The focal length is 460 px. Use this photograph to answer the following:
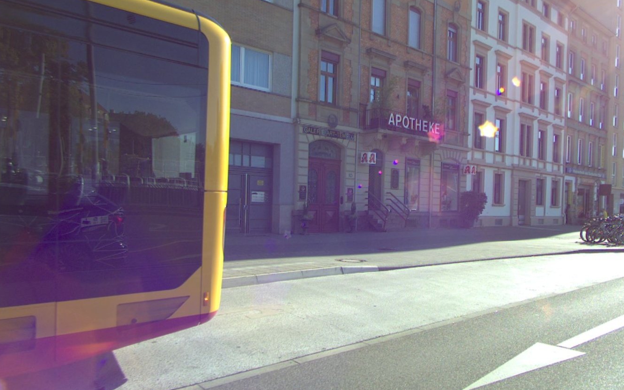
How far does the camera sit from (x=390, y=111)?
21.3 meters

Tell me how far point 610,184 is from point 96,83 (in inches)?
1807

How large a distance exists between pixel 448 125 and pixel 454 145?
113cm

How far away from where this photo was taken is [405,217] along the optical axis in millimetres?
21975

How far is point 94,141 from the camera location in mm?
3698

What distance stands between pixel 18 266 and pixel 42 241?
9.0 inches

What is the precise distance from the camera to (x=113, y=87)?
4.06 metres

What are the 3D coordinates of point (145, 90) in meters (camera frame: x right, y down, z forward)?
(-1.48, -0.90, 4.18)

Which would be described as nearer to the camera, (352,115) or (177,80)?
(177,80)

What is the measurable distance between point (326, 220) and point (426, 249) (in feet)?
24.1

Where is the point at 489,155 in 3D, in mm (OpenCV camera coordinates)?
(11128, -2403, 29080)

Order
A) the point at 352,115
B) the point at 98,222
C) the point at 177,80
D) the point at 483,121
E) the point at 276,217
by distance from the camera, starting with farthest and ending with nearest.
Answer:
the point at 483,121
the point at 352,115
the point at 276,217
the point at 177,80
the point at 98,222

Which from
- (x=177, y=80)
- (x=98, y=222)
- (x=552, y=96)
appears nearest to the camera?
(x=98, y=222)

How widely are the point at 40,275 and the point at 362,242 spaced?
42.2ft

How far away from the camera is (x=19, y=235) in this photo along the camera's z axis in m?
3.39

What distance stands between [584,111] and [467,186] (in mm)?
19283

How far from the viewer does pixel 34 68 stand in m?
3.58

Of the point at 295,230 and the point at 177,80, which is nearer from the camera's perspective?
the point at 177,80

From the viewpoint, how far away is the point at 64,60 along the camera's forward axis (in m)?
3.58

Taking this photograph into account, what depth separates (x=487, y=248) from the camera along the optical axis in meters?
14.0

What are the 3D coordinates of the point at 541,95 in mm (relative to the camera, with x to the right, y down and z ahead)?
(16674, -6908, 33574)

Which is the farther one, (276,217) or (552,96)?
(552,96)

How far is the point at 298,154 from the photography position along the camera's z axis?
19.2 m
